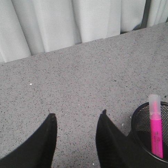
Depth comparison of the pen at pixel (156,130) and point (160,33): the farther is point (160,33).
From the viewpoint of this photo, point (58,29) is 17.3 inches away.
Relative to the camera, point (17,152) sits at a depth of 2.8 inches.
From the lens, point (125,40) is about 20.4 inches away.
